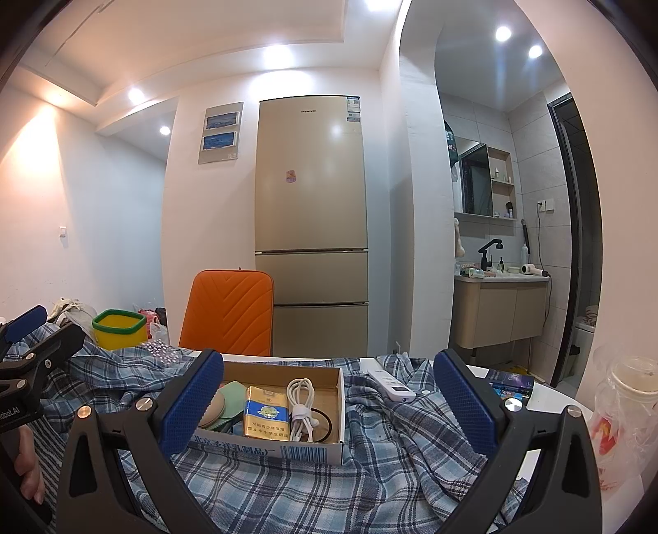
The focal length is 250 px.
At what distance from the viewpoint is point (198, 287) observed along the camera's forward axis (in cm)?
77.7

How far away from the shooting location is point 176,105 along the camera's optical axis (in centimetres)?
161.7

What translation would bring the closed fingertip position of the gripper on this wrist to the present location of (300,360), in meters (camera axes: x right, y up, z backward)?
(-0.063, -0.145, -0.398)

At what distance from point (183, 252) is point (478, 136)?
2.484 meters

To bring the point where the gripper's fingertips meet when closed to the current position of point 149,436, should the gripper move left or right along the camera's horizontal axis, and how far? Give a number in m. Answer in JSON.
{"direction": "left", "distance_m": 0.052}

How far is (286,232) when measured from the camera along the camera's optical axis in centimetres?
112.2

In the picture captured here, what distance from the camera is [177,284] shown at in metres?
1.650

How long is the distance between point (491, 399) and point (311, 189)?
3.734 feet

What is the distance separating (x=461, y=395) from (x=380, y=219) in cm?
164.2

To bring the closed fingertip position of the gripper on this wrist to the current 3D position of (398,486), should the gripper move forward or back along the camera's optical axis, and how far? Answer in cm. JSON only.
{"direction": "forward", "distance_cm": 4.6}

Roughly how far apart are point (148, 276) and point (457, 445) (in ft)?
11.981

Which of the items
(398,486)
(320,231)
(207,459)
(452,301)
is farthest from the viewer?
(452,301)

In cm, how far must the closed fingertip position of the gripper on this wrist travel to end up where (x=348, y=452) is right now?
19.7

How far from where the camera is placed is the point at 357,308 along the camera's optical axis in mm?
1162

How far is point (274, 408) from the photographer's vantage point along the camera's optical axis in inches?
10.72

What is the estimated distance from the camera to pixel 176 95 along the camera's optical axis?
4.857 ft

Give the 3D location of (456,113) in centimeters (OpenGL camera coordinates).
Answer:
(104.0, 133.8, -154.4)

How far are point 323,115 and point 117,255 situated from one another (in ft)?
9.172

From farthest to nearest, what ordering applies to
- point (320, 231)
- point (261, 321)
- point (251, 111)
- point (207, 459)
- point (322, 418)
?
point (251, 111) → point (320, 231) → point (261, 321) → point (322, 418) → point (207, 459)

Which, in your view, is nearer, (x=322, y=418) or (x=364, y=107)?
(x=322, y=418)

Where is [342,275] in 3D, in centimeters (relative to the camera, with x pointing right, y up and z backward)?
(6.2, 0.9, -114.5)

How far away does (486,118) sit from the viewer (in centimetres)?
153.9

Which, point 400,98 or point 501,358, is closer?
point 400,98

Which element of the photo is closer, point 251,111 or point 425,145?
point 425,145

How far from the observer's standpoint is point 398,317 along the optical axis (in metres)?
1.488

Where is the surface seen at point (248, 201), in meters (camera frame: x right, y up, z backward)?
(-0.545, 0.509, -1.599)

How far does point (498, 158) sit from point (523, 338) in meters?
1.401
